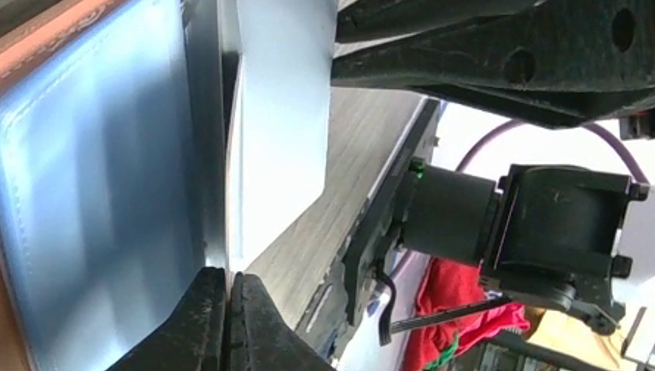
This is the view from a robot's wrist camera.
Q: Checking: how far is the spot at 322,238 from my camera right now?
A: The depth of the spot at 322,238 is 32.6 cm.
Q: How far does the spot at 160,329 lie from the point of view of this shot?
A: The spot at 160,329 sits 9.7 cm from the camera.
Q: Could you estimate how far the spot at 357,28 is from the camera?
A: The estimated depth of the spot at 357,28 from the camera is 19.6 cm.
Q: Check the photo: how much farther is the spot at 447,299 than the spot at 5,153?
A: The front-to-back separation from the spot at 5,153 back to the spot at 447,299 is 73.8 cm.
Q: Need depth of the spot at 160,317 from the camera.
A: Looking through the camera, the spot at 160,317 is about 14.7 cm away.
